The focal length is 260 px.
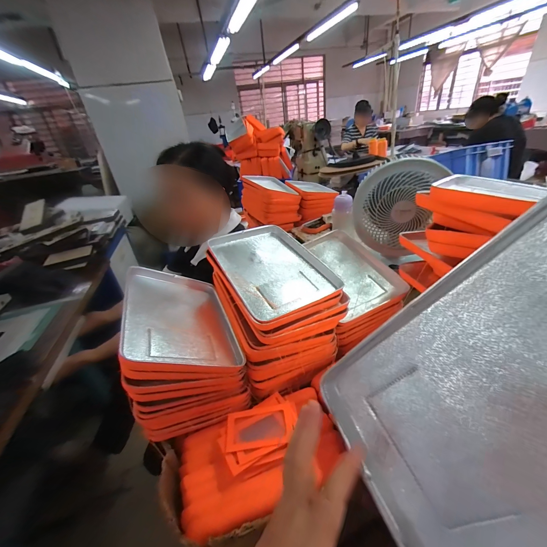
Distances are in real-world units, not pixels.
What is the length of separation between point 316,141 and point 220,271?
1.39m

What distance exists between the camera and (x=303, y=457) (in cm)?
22.8

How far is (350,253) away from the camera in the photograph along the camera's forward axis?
649 mm

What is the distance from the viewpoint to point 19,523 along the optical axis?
32.97 inches

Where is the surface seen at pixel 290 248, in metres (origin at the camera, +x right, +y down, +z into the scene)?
(0.038, -0.055, 0.581)

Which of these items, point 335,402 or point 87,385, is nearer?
point 335,402

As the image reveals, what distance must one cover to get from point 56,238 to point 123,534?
1.00 m

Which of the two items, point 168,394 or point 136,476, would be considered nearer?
point 168,394

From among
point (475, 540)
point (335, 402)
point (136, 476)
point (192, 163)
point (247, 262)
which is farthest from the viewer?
point (136, 476)

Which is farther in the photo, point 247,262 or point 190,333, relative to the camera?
point 247,262

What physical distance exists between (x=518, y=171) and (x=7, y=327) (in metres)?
2.72

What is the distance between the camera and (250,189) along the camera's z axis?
1.13 meters

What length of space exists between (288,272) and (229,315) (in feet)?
0.47

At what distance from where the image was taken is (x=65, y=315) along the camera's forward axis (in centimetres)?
74.2

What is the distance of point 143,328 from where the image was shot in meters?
0.40

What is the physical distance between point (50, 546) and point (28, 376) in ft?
2.31

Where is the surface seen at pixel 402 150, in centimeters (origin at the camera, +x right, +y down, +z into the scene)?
(118.2, -112.7, 237.3)

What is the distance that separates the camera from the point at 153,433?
0.40 meters

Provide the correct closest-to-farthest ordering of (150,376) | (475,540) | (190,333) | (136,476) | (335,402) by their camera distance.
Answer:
(475,540) < (335,402) < (150,376) < (190,333) < (136,476)

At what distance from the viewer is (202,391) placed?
1.312ft

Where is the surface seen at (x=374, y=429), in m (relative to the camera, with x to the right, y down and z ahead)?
(0.096, 0.149, 0.246)

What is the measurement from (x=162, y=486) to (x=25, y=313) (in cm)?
71.3

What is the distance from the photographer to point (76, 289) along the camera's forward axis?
0.83 meters
